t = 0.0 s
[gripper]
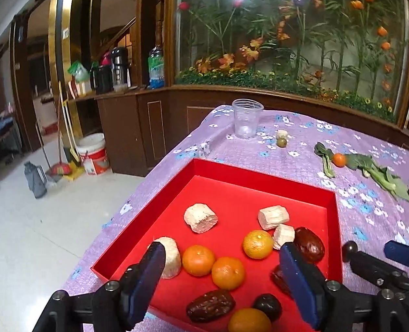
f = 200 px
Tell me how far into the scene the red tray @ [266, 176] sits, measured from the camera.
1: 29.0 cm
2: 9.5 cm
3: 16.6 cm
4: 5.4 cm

1

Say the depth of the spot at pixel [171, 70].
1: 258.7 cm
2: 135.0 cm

2

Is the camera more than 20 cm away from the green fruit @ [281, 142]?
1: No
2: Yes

2

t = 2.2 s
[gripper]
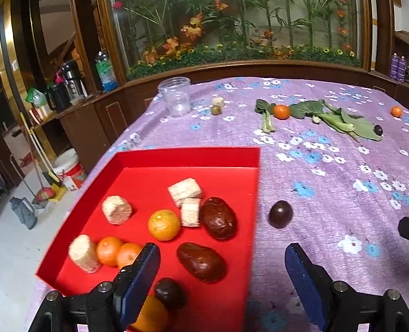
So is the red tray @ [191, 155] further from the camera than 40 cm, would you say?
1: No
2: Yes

1

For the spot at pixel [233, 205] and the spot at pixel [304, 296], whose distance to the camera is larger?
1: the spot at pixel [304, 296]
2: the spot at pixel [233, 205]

2

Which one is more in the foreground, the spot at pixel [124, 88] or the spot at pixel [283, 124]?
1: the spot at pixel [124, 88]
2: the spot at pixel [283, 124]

2

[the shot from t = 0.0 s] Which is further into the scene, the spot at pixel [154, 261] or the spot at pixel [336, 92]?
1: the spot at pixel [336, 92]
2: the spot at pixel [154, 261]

1

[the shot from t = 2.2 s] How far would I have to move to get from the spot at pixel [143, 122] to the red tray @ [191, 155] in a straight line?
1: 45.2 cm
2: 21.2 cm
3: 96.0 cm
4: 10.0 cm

2

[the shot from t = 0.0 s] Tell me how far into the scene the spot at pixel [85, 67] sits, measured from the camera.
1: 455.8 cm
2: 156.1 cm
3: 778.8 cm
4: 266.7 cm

2

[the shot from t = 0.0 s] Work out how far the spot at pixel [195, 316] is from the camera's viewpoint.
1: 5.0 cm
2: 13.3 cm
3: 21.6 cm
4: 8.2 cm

2

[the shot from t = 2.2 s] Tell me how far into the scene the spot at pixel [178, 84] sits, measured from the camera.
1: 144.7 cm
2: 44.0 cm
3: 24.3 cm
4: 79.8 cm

2

